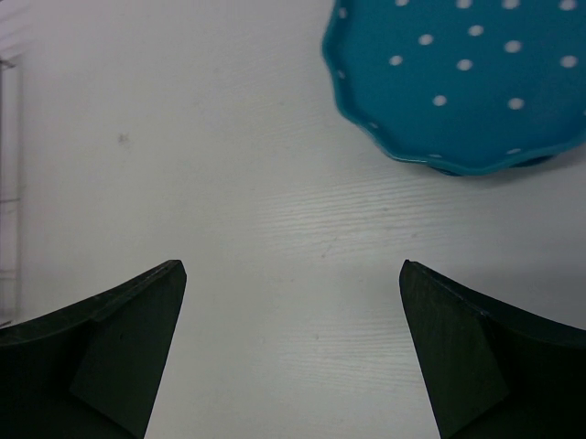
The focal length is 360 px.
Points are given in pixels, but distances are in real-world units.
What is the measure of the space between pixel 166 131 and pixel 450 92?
27.6 cm

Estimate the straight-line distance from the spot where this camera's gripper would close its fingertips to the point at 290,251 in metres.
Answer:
0.164

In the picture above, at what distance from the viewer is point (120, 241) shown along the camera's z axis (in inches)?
15.83

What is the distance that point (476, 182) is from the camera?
0.832 feet

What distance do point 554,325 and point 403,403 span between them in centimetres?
22.4

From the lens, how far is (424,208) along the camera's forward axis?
26.8cm

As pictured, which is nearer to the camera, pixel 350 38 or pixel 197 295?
pixel 350 38

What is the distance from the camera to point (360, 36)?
260 millimetres

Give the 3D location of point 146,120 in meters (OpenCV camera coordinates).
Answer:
(-0.156, -0.107, 0.391)

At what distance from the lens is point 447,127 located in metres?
0.232

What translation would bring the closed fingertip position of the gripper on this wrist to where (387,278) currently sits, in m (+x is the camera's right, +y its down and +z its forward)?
(0.075, 0.026, 0.129)

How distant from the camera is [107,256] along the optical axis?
16.14 inches

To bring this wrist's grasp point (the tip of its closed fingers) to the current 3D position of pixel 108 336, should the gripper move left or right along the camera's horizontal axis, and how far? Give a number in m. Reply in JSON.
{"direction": "left", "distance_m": 0.046}

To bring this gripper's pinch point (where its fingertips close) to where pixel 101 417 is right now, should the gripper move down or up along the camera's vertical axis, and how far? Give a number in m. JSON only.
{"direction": "down", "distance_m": 0.028}

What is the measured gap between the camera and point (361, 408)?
282mm

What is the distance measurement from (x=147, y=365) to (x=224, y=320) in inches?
9.11

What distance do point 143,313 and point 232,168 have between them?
0.243 m

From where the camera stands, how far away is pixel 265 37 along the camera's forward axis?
331mm

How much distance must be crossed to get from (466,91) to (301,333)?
220 millimetres

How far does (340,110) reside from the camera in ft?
0.809

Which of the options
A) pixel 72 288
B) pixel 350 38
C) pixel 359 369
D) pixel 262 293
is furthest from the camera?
pixel 72 288

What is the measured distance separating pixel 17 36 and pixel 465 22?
0.576m

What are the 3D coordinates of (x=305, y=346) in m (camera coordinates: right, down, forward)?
(0.013, 0.108, 0.304)

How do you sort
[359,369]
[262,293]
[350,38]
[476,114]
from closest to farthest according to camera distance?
[476,114] < [350,38] < [359,369] < [262,293]

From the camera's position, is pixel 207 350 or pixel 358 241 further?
pixel 207 350

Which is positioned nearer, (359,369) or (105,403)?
(105,403)

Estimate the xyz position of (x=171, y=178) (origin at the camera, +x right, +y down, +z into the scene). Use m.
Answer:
(-0.122, -0.041, 0.373)
